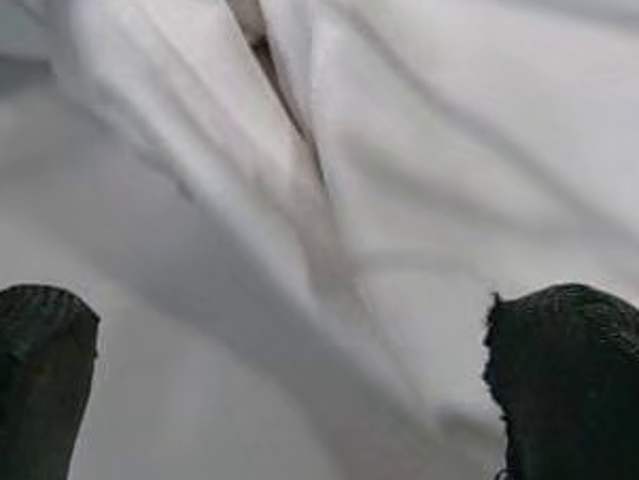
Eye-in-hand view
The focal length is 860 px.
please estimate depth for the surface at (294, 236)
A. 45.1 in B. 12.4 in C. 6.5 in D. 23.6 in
C. 6.5 in
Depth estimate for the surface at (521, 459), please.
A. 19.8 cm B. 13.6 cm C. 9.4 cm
C. 9.4 cm
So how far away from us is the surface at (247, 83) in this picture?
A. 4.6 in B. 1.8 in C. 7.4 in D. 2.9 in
C. 7.4 in
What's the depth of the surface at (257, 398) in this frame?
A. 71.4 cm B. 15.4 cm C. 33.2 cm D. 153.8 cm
B. 15.4 cm
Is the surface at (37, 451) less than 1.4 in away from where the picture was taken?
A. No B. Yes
A. No
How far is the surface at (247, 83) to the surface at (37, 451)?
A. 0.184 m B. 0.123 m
B. 0.123 m
